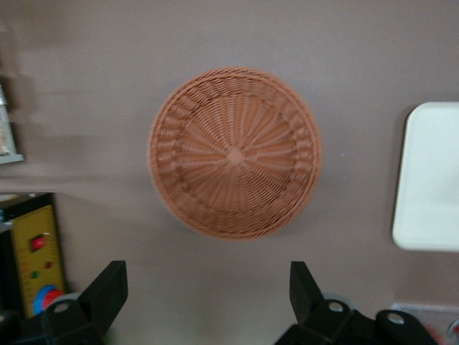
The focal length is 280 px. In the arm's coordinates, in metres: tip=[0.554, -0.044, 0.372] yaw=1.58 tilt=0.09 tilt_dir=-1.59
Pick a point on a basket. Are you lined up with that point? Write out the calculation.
Basket: at (234, 146)
Going straight down, the gripper lands at: (241, 172)
Offset right in the picture ~ -0.013 m
Offset up in the picture ~ 0.048 m
Picture right, in the arm's axes = (cos(yaw), sin(yaw)) = (cos(1.58), sin(1.58)) = (-0.009, 1.000)
Picture up, in the arm's axes = (-sin(yaw), cos(yaw)) = (-1.000, -0.009)
Move = offset right * picture right + offset up * picture up = -0.013 * (-0.009, 1.000) + 0.048 * (-1.000, -0.009) = (-0.048, -0.013) m
New position = tip + move = (0.554, -0.044) + (-0.048, -0.013) = (0.506, -0.057) m
Length of the move = sqrt((-0.048)**2 + (-0.013)**2) = 0.050 m
Lined up (within 0.02 m)? 0.050 >= 0.02, so no
